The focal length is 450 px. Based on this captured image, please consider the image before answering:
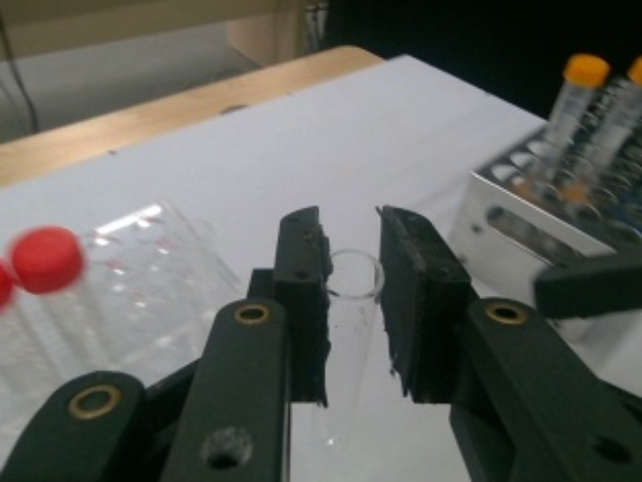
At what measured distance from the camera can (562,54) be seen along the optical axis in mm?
904

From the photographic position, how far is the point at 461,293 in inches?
3.09

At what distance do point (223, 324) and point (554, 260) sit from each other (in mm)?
251

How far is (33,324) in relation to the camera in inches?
7.20

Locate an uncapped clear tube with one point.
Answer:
(348, 332)

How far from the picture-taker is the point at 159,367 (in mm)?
202

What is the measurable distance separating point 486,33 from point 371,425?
103.2cm

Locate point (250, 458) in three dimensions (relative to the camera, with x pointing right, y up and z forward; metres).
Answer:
(-0.008, -0.023, 0.047)

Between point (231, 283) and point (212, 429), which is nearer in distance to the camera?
point (212, 429)

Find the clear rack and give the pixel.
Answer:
(126, 270)

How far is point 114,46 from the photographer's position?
214.5cm

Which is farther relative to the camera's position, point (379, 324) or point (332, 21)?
point (332, 21)

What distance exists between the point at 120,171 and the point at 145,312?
0.718 feet

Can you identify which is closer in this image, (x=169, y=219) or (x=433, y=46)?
(x=169, y=219)

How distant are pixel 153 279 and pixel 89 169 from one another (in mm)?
216

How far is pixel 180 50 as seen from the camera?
216.8 cm

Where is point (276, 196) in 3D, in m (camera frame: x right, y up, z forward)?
(-0.037, 0.036, 0.364)

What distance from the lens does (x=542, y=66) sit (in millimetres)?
943

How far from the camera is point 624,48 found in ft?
2.681
